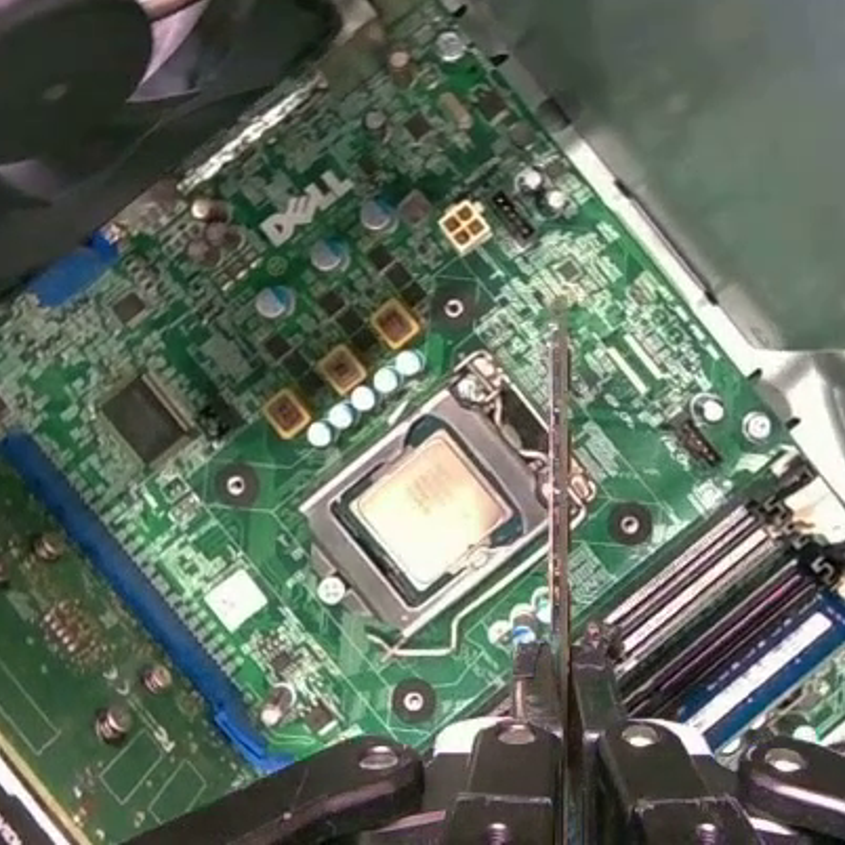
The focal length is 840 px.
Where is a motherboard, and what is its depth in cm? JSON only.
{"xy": [202, 507], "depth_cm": 22.4}
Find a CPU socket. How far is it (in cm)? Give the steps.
Pixel: (440, 503)
Edge pixels: (383, 438), (499, 569)
Apparent span = sqrt((499 - 383)^2 + (569 - 438)^2) = 175 px
Actual span ≈ 4.6 cm
Depth = focal length * actual span / apparent span = 840 * 4.6 / 175 = 22.1 cm
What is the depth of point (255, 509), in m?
0.224
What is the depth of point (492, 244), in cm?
22.6
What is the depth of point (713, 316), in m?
0.236
